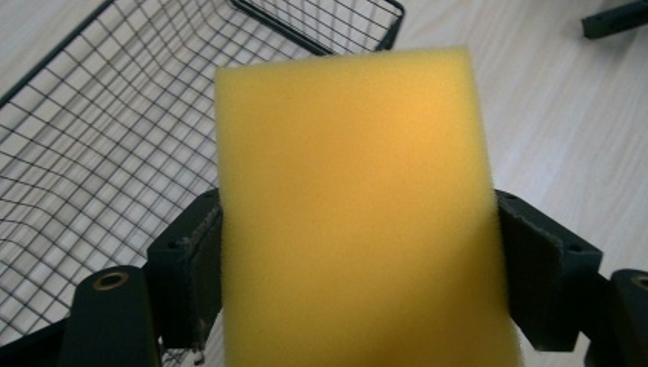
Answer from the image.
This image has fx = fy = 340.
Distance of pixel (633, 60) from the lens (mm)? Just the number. 280
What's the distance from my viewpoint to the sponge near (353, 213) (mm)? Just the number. 82
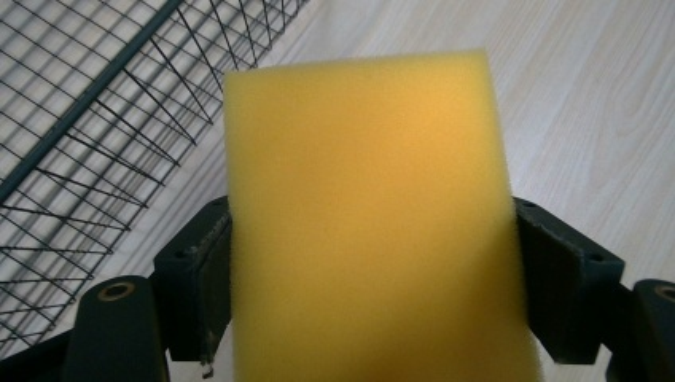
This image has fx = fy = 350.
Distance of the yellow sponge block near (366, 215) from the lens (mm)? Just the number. 82
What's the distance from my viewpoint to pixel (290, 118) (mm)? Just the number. 86
